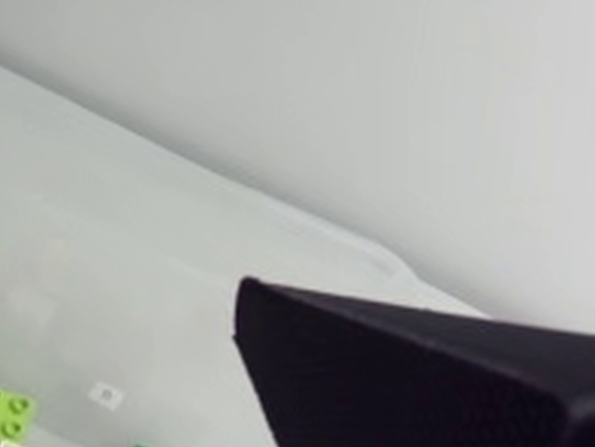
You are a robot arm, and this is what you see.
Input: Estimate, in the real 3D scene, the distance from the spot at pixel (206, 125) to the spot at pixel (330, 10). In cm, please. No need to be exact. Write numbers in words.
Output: Fifteen centimetres.
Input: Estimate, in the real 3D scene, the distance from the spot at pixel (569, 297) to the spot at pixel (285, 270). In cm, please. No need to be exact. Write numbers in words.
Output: Forty-two centimetres.
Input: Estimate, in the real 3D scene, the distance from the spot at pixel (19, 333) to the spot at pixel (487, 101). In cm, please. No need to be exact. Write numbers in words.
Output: Thirty-nine centimetres.
